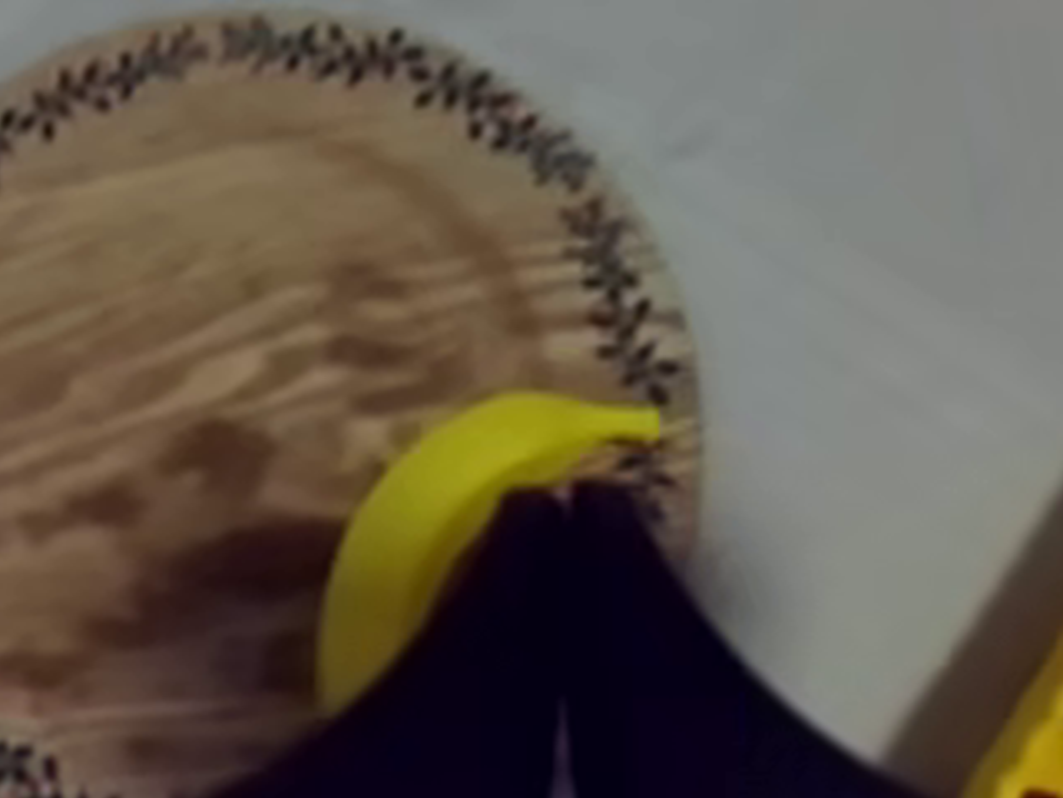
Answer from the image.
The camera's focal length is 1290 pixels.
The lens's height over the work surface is 396 millimeters.
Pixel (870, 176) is 0 millimeters above the work surface.
